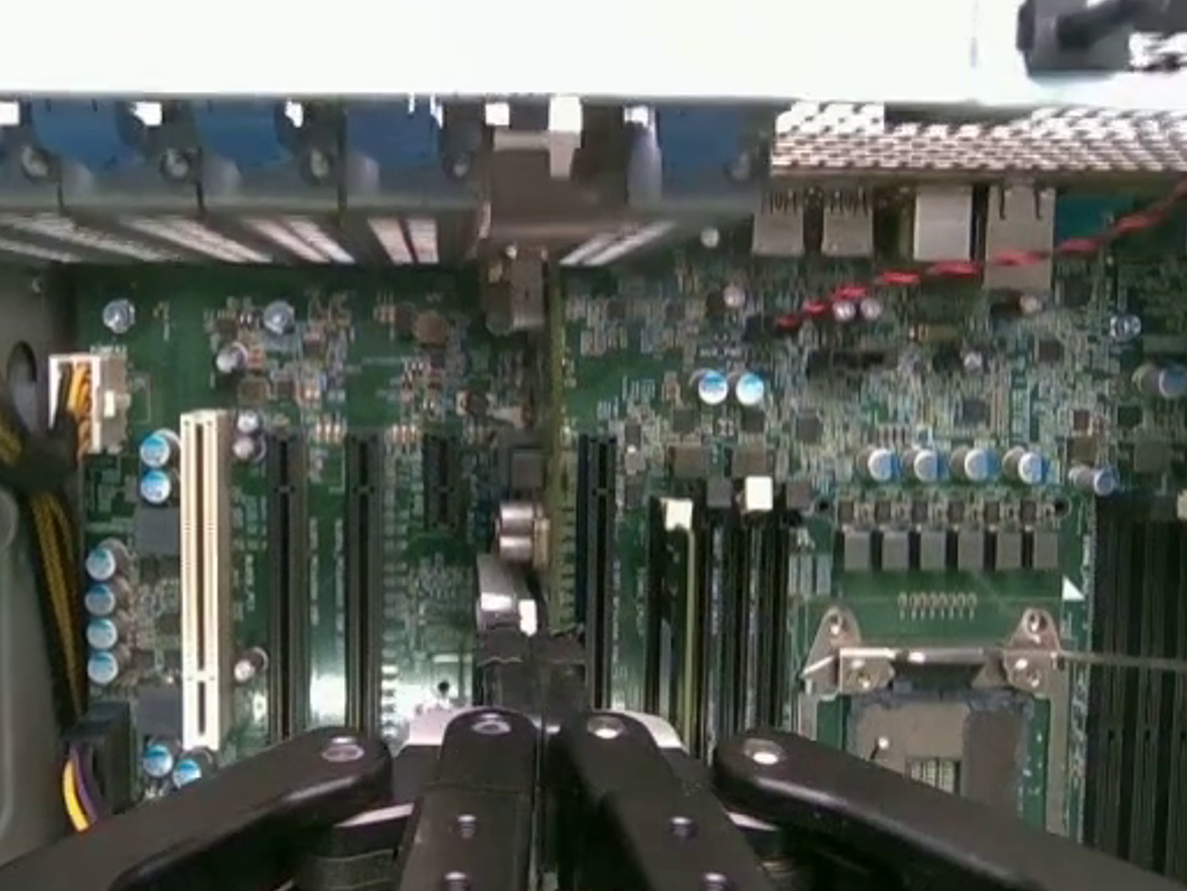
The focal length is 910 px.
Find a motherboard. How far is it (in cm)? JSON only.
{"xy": [797, 510], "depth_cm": 23.1}
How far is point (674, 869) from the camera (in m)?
0.079
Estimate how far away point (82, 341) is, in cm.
24.0
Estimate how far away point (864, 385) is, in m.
0.245
